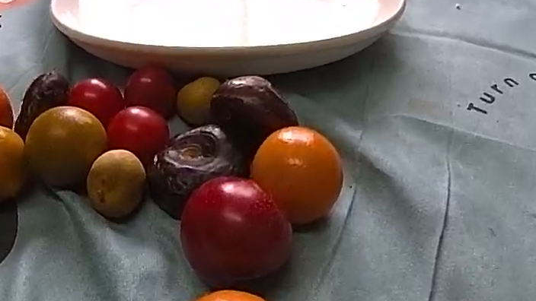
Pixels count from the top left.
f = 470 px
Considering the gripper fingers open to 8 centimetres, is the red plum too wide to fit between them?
no
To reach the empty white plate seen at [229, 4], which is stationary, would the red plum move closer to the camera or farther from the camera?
farther
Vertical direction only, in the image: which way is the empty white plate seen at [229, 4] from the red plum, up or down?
up
